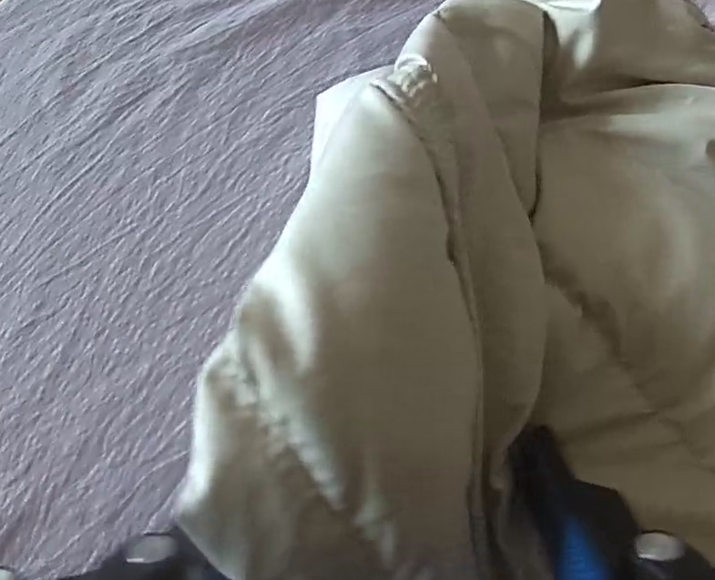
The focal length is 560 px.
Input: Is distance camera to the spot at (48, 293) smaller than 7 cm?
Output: nope
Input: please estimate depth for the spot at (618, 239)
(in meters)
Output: 0.128 m
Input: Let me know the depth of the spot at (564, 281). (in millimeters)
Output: 127 mm
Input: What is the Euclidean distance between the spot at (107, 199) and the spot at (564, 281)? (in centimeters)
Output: 16.0 cm
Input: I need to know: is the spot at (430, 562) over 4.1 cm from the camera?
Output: yep
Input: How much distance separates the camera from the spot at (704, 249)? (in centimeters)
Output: 12.5 cm
